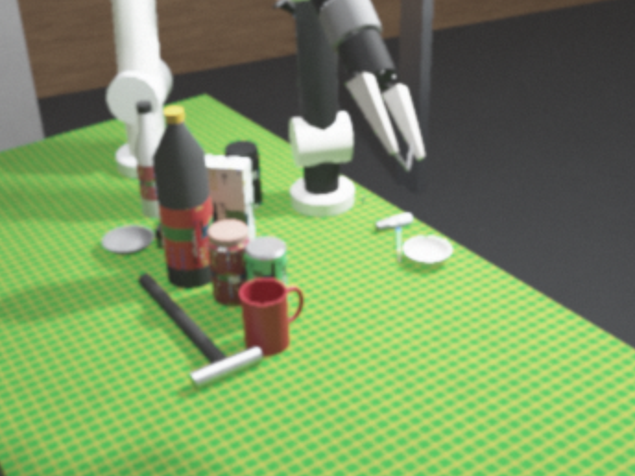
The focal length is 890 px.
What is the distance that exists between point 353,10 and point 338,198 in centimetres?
60.3

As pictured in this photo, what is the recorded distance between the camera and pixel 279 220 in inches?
67.66

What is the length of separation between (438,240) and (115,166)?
0.765m

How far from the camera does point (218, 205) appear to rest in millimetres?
1557

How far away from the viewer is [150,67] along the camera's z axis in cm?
180.2

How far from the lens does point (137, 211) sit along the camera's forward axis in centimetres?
176.7

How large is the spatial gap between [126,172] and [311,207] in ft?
1.451

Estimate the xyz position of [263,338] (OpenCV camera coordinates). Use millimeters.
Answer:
(-83, 151, 1338)

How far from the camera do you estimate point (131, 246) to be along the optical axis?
164.1 centimetres

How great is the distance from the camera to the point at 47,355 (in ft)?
4.497

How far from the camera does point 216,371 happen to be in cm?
129.3

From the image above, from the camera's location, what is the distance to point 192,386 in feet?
4.249

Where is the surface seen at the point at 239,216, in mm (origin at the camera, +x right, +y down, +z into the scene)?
(-139, -38, 1559)
